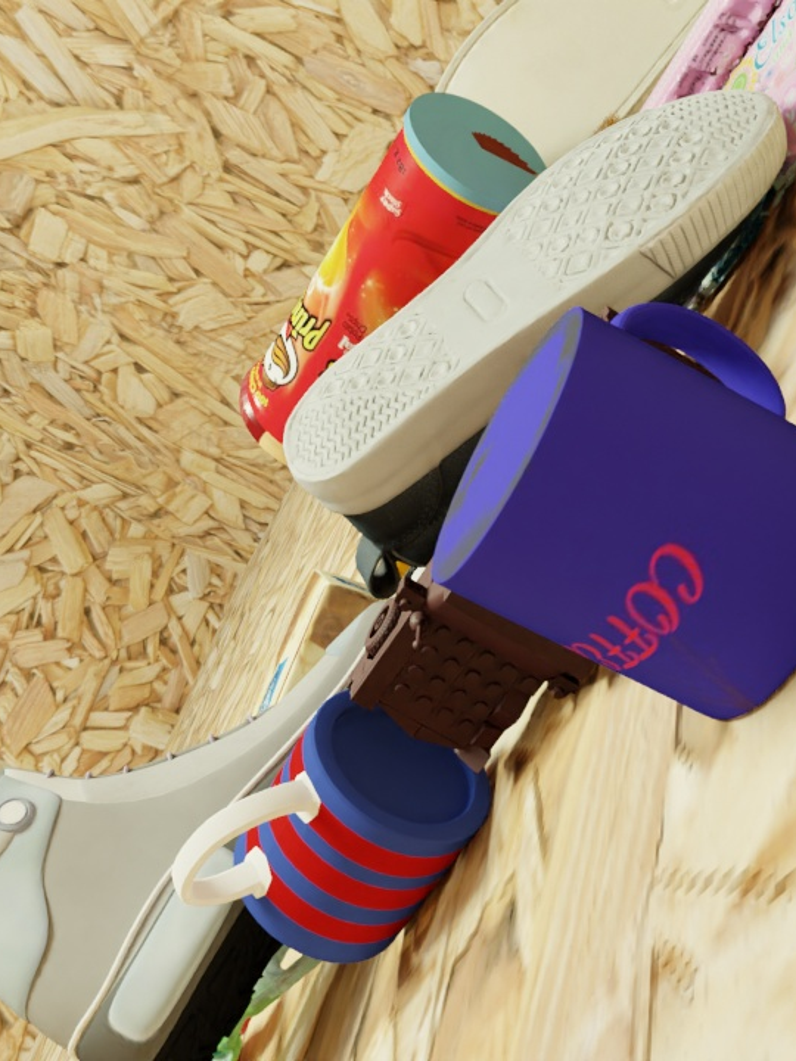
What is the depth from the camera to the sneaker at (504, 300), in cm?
51.9
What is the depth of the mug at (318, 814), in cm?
50.9
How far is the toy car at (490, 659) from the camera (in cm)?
46.7
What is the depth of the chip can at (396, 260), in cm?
73.6
